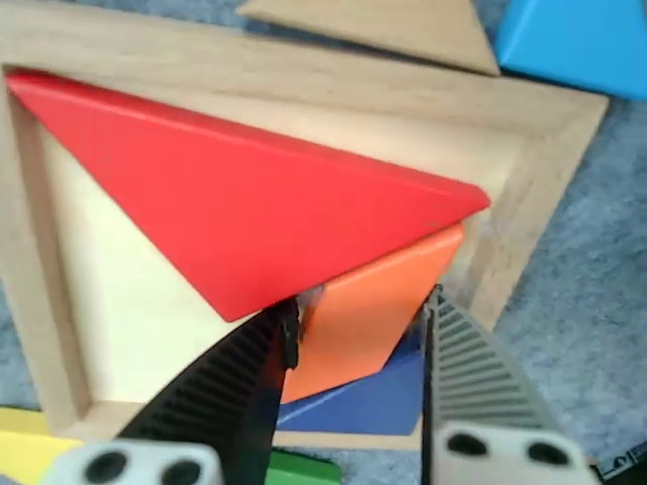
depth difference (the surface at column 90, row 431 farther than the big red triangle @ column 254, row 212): 1.6 inches
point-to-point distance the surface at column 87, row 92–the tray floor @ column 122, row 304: 2.2 inches
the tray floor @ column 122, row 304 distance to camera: 4.6 inches
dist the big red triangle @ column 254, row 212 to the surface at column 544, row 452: 2.6 inches
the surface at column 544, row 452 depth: 2.7 inches
